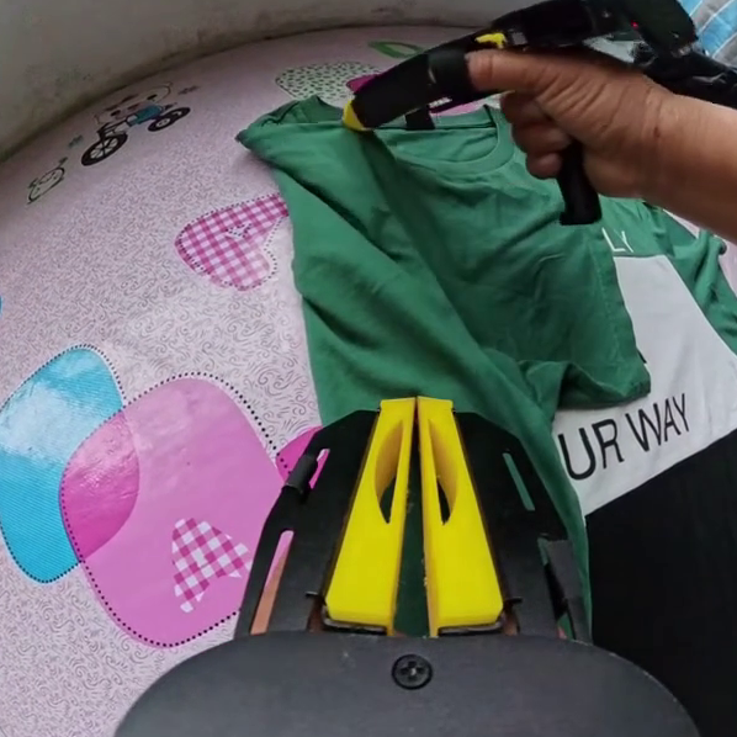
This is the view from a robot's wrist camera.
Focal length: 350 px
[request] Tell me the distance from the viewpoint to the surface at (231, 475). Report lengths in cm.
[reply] 14.9 centimetres
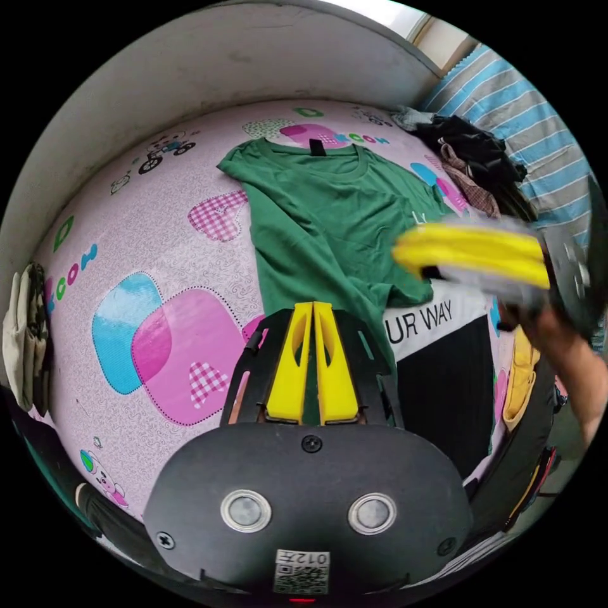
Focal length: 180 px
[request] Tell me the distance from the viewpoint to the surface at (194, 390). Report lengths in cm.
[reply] 13.4 centimetres
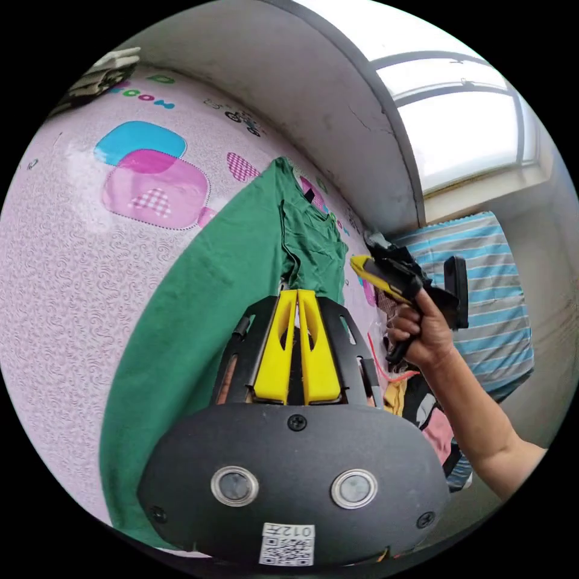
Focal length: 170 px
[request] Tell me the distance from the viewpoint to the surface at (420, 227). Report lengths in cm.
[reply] 91.1 centimetres
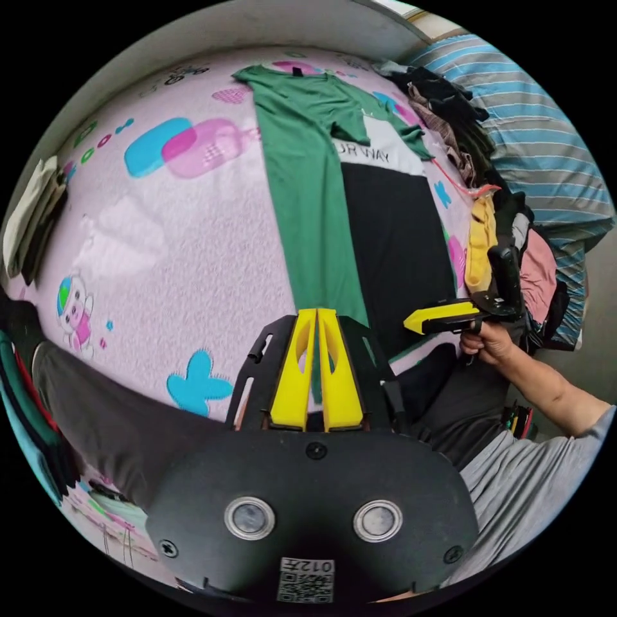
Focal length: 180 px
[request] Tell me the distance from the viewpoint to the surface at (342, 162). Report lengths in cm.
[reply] 22.9 centimetres
